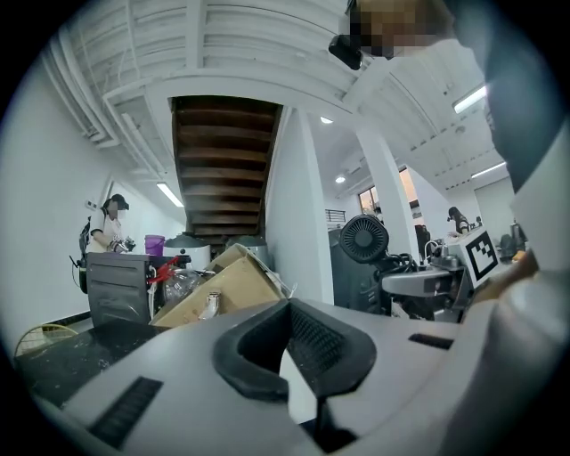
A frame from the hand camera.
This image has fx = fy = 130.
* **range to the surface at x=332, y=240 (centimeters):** 107.1
